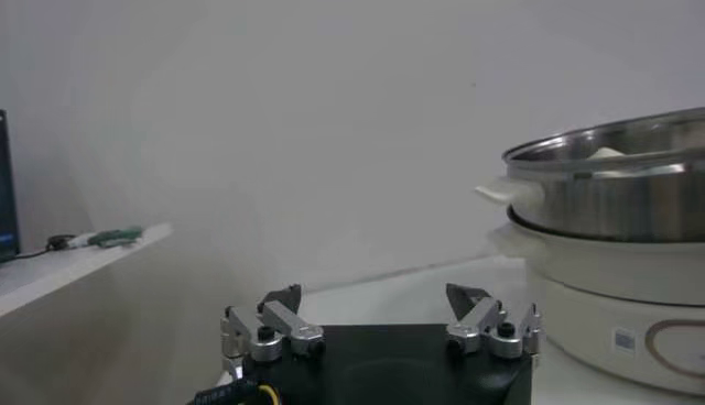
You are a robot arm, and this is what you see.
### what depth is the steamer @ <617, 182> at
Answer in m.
0.293 metres

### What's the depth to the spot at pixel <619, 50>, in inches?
24.7 inches

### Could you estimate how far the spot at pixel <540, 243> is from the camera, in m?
0.372 metres

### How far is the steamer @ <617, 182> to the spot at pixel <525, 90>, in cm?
41.5 centimetres

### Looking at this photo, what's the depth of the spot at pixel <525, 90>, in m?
0.650 metres

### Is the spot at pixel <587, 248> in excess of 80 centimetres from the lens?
no

